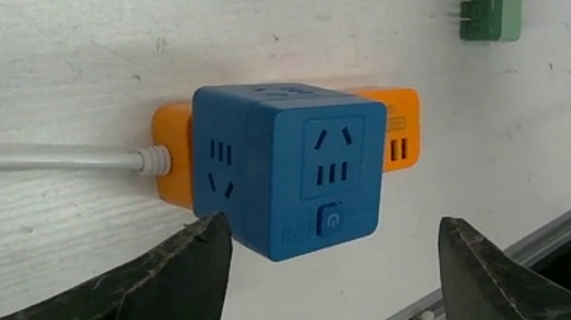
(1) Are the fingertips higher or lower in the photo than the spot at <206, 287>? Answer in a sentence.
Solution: In the photo, the fingertips appear higher than the spot at <206, 287>.
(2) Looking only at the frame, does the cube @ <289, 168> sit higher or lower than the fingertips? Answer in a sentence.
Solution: In the frame, the cube @ <289, 168> appears higher than the fingertips.
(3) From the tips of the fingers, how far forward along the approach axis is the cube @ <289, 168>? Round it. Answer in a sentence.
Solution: The approach-axis offset between the TCP and the cube @ <289, 168> is 2 in.
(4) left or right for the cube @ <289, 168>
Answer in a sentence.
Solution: For alignment with the cube @ <289, 168>, the direction of travel is left.
